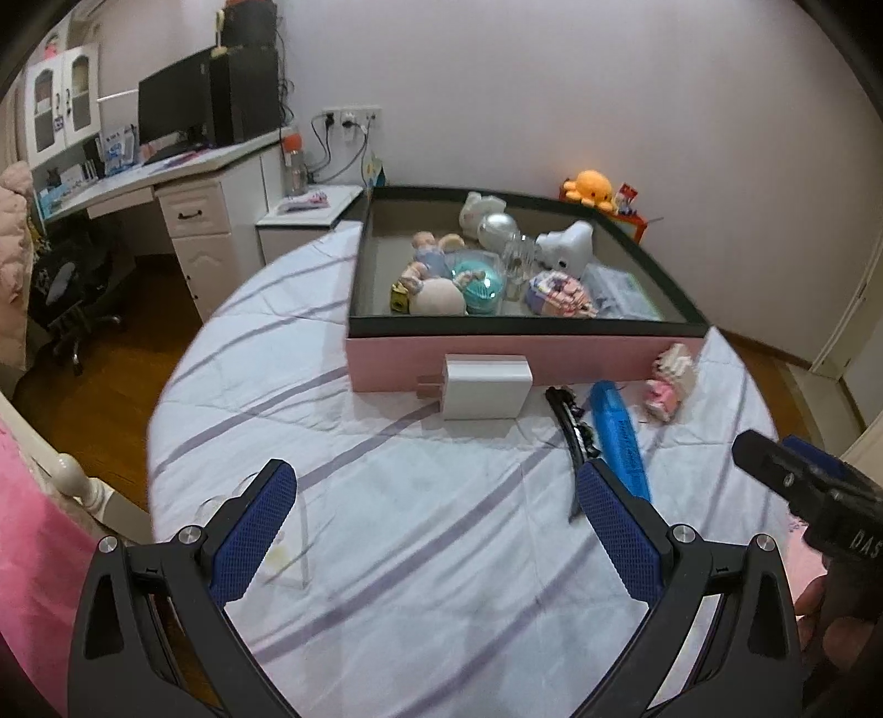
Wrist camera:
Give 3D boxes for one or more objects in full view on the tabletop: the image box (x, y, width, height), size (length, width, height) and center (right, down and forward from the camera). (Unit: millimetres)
white rectangular box: [441, 355, 92, 64]; [48, 20, 33]; [24, 19, 197] mm

